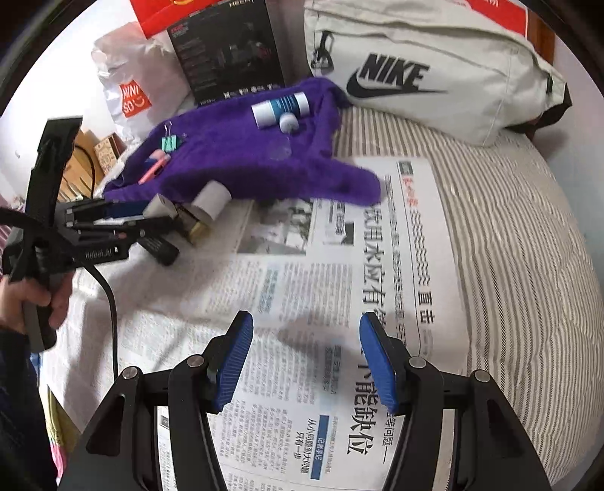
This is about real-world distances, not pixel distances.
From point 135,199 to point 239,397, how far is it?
0.889 ft

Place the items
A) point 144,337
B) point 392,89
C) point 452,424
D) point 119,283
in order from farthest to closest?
point 392,89, point 119,283, point 144,337, point 452,424

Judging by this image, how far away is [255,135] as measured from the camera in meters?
0.283

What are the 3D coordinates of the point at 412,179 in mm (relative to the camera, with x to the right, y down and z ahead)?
(99, -73, 194)

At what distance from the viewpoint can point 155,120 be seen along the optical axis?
1.204 ft

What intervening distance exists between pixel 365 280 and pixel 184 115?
425 mm

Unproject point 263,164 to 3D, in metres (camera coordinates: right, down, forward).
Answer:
(-0.038, -0.080, 0.188)

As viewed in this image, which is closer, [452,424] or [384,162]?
[452,424]

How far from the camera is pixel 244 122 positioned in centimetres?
30.9

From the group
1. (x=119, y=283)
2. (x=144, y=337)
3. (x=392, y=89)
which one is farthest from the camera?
(x=392, y=89)

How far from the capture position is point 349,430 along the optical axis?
111mm

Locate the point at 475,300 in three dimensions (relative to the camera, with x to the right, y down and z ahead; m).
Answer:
(0.125, 0.032, 0.137)

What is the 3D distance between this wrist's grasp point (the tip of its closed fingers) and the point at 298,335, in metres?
0.022

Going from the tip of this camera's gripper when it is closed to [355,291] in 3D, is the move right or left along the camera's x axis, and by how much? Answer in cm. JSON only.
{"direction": "right", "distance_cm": 3.2}

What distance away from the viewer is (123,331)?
0.161 meters

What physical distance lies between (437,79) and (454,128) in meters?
0.071

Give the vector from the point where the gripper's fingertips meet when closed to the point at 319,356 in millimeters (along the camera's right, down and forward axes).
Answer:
(7, 25, 6)

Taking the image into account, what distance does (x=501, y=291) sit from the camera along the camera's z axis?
5.31 inches

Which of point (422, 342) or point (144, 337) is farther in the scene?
point (144, 337)

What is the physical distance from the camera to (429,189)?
185 millimetres

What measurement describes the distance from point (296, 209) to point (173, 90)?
0.441 m

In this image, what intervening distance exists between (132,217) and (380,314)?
26.2cm

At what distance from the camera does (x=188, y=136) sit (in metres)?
0.332

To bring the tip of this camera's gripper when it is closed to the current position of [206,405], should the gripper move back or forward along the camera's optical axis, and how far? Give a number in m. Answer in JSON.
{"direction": "back", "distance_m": 0.073}

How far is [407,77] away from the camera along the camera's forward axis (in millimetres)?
204

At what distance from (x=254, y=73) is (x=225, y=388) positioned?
1.601ft

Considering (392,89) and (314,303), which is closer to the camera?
(314,303)
